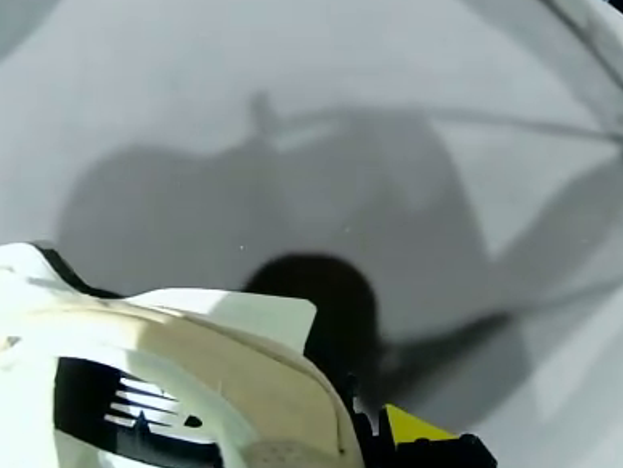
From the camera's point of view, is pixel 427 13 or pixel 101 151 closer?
pixel 101 151

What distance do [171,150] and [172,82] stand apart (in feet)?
0.138

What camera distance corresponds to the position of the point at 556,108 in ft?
0.641

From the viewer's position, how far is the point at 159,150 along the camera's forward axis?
0.165 metres

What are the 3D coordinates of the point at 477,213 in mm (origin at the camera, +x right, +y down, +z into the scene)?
(94, -14, 179)

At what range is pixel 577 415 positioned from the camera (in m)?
0.176

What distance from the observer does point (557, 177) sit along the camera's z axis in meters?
0.189

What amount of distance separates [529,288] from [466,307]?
50mm

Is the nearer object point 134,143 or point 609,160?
point 134,143

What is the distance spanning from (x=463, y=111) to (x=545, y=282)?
0.400 feet

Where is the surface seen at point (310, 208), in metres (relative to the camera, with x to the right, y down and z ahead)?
(-0.001, -0.013, 0.170)

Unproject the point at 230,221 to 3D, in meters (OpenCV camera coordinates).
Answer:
(-0.040, -0.007, 0.165)

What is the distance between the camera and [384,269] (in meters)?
0.171

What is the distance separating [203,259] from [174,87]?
0.098 metres

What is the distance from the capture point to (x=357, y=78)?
179mm

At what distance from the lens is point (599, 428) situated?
0.582ft

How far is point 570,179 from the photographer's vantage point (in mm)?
191

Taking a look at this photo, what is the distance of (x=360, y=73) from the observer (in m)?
0.179

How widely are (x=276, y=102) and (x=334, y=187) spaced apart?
57 mm

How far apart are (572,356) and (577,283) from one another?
0.054 metres
